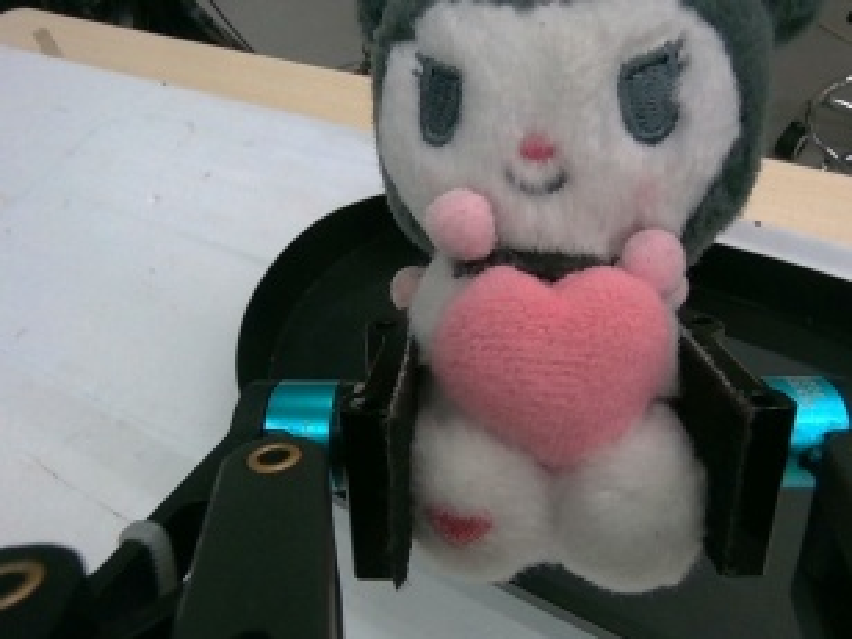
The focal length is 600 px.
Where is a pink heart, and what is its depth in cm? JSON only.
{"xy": [551, 352], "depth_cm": 7.5}
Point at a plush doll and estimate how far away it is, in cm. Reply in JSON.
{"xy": [571, 109], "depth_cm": 7.5}
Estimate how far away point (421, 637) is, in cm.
20.6
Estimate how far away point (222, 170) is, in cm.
36.0
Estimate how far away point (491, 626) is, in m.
0.205
